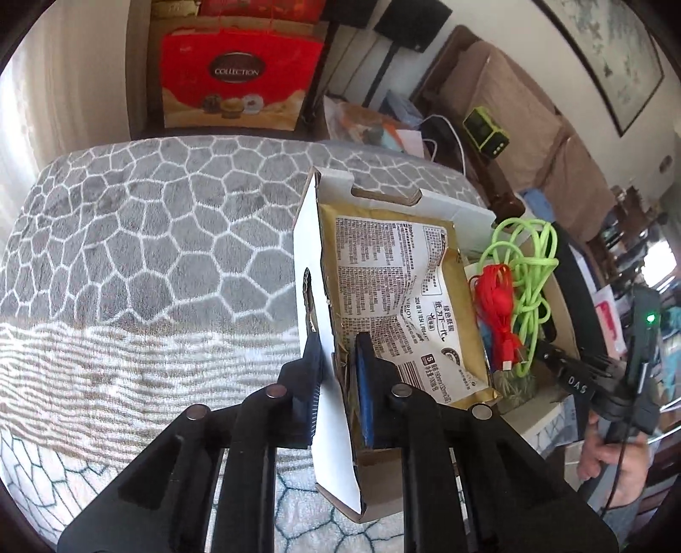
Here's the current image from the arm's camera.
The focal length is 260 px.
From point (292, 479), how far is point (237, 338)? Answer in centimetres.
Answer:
approx. 9 centimetres
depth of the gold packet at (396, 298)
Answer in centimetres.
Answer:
approx. 14 centimetres
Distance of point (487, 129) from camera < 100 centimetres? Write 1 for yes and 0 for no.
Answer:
1
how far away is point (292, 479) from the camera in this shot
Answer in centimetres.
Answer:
approx. 11 centimetres
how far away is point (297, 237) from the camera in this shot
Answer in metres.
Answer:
approx. 0.17 metres
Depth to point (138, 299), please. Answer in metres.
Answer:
approx. 0.13 metres
